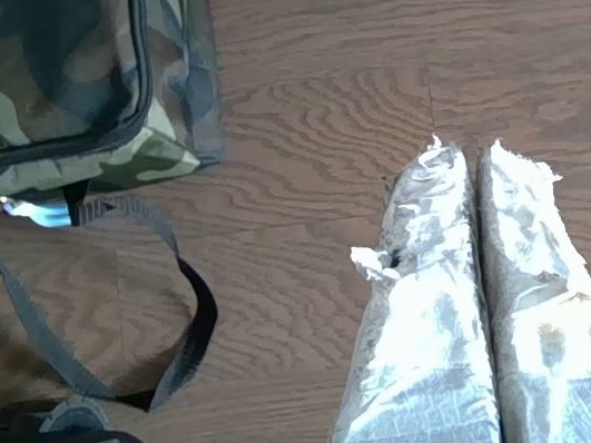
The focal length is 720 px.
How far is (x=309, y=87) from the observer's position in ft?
2.239

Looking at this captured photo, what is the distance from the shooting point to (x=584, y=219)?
0.605m

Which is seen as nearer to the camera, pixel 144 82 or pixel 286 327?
pixel 144 82

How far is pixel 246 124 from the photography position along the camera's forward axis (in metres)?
0.693

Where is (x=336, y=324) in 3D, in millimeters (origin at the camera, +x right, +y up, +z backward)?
(38, -92, -648)

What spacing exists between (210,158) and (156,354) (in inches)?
7.27

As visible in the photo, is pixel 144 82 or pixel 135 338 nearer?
pixel 144 82

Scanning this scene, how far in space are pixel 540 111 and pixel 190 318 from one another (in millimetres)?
369

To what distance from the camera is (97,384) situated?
690mm

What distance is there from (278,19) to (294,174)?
152 mm

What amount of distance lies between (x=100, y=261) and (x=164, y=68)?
0.221 meters

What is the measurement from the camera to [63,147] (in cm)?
54.4

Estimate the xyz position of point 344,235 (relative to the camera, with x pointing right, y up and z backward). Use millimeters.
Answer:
(46, -13, -656)

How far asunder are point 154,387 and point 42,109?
273 mm

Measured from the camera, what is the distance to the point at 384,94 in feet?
2.180

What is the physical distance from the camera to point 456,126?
637 mm

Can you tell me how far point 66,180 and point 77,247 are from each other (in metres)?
0.153

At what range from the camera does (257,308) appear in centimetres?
66.8

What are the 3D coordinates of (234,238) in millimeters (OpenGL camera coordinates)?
(-54, -16, -682)

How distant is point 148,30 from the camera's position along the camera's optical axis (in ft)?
1.805
